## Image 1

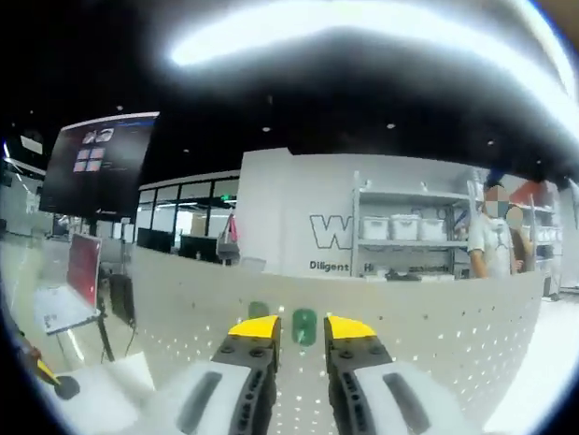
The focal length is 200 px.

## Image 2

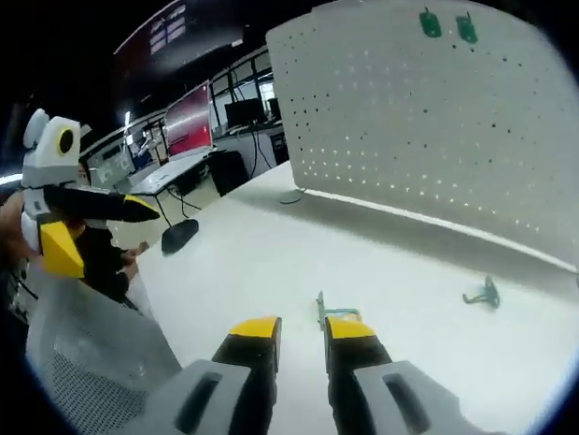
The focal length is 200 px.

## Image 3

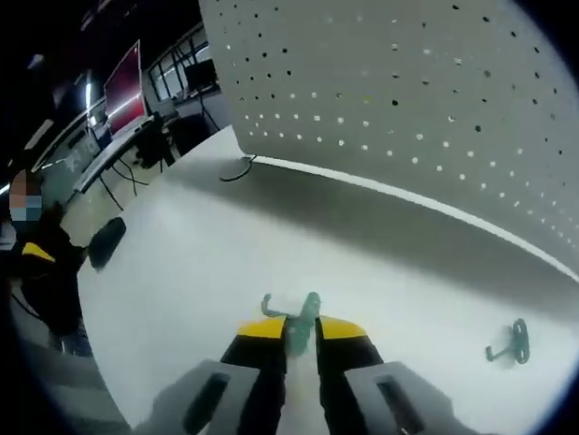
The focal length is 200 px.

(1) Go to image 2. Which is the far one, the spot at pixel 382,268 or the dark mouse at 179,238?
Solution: dark mouse at 179,238
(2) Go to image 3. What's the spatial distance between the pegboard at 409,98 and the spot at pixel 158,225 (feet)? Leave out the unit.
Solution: 1.1
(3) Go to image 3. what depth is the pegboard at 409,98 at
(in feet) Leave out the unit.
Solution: 0.4
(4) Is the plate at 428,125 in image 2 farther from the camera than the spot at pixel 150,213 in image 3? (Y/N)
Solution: N.
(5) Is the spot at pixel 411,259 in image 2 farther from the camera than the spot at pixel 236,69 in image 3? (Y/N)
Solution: Y.
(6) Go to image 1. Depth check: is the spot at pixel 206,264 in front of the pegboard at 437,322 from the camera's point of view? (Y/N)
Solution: N.
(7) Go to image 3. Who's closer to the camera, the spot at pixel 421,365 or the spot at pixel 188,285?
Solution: spot at pixel 421,365
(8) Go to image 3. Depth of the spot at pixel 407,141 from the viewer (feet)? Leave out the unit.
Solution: 0.5
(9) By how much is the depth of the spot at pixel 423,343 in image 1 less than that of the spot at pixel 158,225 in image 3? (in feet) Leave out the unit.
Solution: 0.3
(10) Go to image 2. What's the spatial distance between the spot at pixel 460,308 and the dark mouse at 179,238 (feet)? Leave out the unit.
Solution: 1.5
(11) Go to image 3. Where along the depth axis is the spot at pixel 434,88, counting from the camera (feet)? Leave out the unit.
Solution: 0.3
